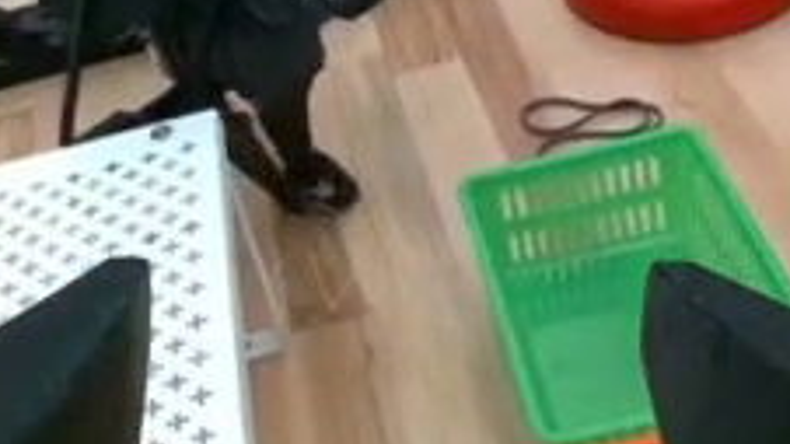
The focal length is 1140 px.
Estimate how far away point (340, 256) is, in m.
0.592
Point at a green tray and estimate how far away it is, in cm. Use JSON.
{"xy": [595, 211], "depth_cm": 53.8}
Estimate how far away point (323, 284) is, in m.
0.579
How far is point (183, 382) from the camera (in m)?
0.368
